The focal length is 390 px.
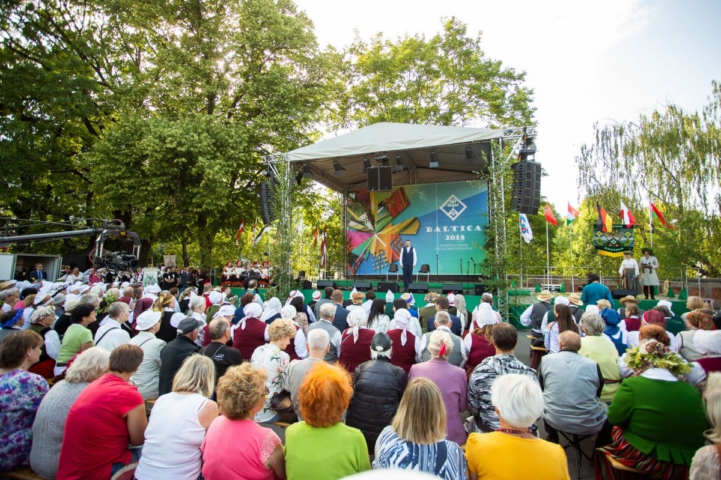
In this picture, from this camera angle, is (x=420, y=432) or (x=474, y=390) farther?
(x=474, y=390)

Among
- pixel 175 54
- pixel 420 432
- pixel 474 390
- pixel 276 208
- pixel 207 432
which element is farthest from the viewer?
pixel 175 54

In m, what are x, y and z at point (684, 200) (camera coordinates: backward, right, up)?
(-18.31, 15.08, 1.85)

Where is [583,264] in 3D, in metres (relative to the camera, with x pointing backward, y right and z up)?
(-23.98, 13.60, -1.50)

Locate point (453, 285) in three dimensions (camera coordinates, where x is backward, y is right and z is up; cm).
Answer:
(-1331, 314, -154)

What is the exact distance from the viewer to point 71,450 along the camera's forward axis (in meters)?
2.31

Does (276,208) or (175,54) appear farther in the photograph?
(175,54)

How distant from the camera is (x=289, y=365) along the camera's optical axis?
353cm

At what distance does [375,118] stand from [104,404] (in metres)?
22.0

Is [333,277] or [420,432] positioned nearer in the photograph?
[420,432]

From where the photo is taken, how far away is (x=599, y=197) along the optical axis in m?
21.2

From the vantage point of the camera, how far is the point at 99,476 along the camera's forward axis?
2365mm

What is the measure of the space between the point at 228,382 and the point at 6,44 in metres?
22.0

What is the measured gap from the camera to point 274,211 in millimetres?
13133

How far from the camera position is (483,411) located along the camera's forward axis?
3.05 metres

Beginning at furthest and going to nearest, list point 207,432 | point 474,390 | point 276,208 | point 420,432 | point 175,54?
point 175,54, point 276,208, point 474,390, point 207,432, point 420,432

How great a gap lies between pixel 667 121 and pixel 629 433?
22.1 m

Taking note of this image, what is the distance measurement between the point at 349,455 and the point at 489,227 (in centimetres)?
1094

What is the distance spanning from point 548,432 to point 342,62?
68.3ft

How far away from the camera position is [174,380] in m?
2.41

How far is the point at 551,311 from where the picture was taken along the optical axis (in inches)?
258

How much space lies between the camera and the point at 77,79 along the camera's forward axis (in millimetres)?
16281

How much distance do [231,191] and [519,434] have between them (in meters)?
16.3
